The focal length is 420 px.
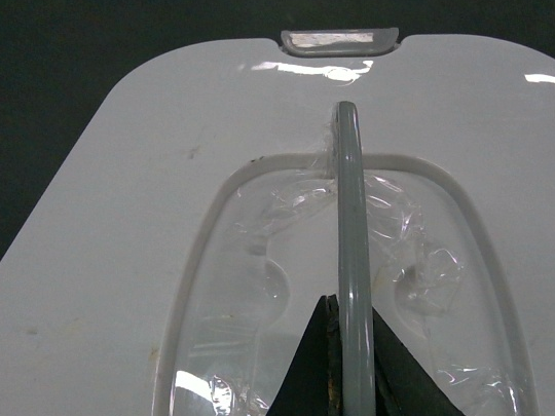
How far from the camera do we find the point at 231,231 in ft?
0.477

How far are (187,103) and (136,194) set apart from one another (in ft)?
0.180

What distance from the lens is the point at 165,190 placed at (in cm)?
16.0

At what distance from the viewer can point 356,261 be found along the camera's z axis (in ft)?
0.261

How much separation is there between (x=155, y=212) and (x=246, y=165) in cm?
3.8

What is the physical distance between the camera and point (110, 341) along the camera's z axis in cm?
12.4

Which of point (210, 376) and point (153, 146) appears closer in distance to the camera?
point (210, 376)

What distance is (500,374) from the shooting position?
104 millimetres

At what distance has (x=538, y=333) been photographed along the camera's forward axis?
0.356ft

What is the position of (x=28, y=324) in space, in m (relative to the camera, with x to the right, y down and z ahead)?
(-0.077, 0.036, 0.132)

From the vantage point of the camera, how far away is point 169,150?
0.174 meters

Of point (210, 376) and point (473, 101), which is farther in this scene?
point (473, 101)

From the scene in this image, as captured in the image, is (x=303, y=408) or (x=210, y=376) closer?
(x=303, y=408)

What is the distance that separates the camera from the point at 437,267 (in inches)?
4.97

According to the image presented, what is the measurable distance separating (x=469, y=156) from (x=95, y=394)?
146 millimetres

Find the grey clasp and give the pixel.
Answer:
(339, 40)

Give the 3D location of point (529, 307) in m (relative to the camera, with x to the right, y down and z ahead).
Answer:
(0.072, 0.029, 0.113)

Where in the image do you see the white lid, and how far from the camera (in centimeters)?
[122, 269], 13.9 centimeters
